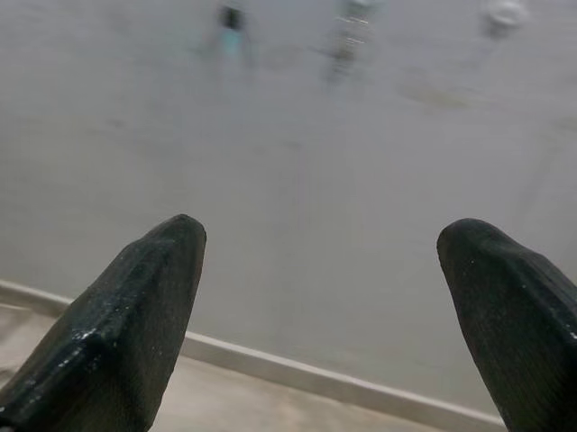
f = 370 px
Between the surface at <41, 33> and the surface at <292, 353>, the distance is 1018 millimetres.
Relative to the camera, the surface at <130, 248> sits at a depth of 76 millimetres.
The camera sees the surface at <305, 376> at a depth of 1024 millimetres.
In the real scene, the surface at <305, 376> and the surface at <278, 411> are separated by 115 millimetres, point to point.
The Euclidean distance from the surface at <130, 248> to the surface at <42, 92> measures 1021 millimetres.
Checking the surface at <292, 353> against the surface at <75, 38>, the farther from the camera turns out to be the surface at <292, 353>.
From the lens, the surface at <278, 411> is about 972 millimetres away.
